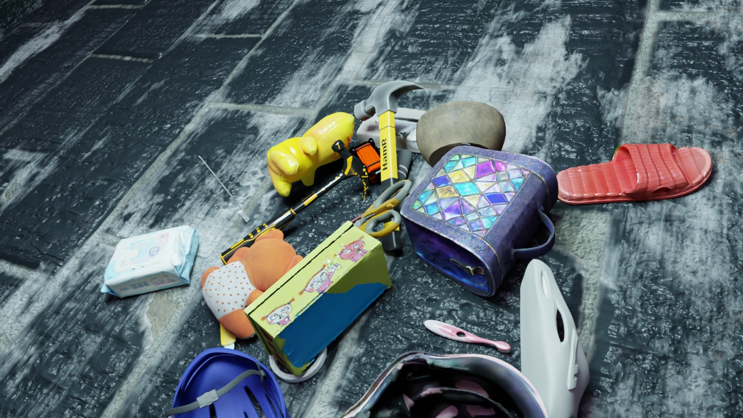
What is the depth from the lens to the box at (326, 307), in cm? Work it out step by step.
Edge pixels: (265, 348), (381, 246)
True size across the view: about 23.9 cm
Size in the image = sqrt((381 - 265)^2 + (348 - 246)^2) = 154 px
Focal length: about 530 px
Distance from the camera = focal length * true size / size in the image = 530 * 23.9 / 154 = 82.3 cm
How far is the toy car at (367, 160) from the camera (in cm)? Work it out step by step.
Edge pixels: (357, 145), (379, 181)
True size across the view: about 8.6 cm
Size in the image = sqrt((379 - 357)^2 + (181 - 145)^2) = 42 px
Distance from the camera = focal length * true size / size in the image = 530 * 8.6 / 42 = 108.5 cm
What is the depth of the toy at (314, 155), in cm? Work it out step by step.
Edge pixels: (269, 175), (354, 126)
True size across the view: about 19.5 cm
Size in the image = sqrt((354 - 269)^2 + (175 - 126)^2) = 98 px
Distance from the camera = focal length * true size / size in the image = 530 * 19.5 / 98 = 105.5 cm
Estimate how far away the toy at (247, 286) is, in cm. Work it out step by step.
Edge pixels: (213, 315), (301, 256)
True size across the view: about 18.2 cm
Size in the image = sqrt((301 - 213)^2 + (315 - 256)^2) = 106 px
Distance from the camera = focal length * true size / size in the image = 530 * 18.2 / 106 = 91.0 cm
